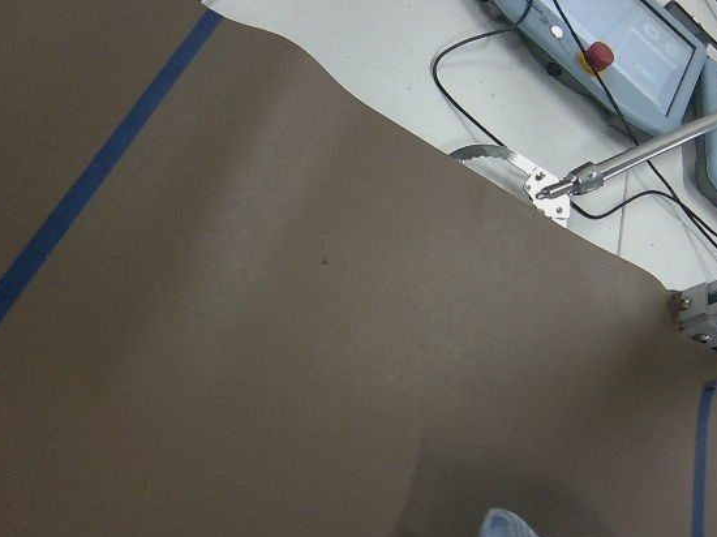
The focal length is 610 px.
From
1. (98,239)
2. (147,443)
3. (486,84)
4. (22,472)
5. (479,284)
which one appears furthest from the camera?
(486,84)

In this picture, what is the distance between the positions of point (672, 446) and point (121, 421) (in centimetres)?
32.5

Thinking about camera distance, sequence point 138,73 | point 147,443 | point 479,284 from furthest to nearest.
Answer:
point 479,284, point 138,73, point 147,443

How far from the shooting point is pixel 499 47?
63.6cm

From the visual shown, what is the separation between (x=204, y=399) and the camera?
27.2 centimetres

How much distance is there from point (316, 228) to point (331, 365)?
76 millimetres

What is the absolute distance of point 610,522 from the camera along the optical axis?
34.0 centimetres

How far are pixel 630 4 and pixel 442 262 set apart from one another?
1.810 feet

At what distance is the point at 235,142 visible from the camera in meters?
0.330

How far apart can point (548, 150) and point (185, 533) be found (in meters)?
0.497

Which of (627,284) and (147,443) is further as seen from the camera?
(627,284)

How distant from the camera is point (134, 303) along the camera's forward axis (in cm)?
27.5

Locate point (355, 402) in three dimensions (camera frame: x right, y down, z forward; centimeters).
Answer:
(-0.2, 6.7, 30.2)

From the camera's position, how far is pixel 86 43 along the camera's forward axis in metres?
0.314

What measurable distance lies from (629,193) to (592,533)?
407mm

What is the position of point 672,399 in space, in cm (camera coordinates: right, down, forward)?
(20.5, 8.6, 39.6)

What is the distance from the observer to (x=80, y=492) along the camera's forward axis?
23.9cm

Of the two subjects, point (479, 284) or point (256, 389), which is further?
point (479, 284)

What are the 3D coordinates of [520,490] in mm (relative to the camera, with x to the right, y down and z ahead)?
(86, 118, 323)

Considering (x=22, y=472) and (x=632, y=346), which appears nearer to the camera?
(x=22, y=472)

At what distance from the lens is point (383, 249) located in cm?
34.5

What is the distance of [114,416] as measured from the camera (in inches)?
10.01

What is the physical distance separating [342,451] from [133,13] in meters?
0.260
